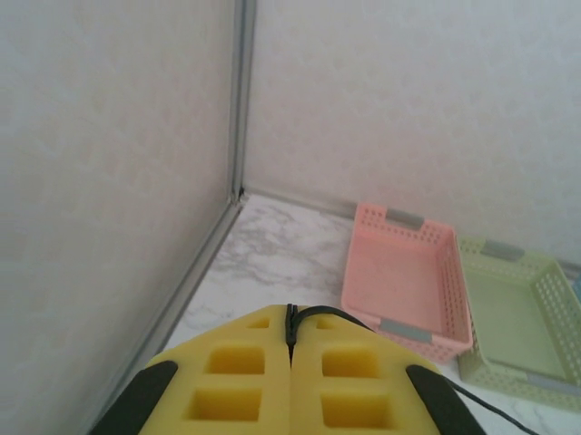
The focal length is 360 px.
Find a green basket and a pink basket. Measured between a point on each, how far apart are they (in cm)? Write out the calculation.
Green basket: at (525, 307), depth ≈ 70.8 cm
Pink basket: at (404, 287), depth ≈ 70.3 cm
Gap across the image ≈ 25.1 cm
Depth gap = 70.8 − 70.3 = 0.5 cm
Total distance = √(gap across the image² + depth gap²) = √(25.1² + 0.5²) = 25.1 cm
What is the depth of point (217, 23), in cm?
56.9
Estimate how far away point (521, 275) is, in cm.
74.4
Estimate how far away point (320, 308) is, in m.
0.089
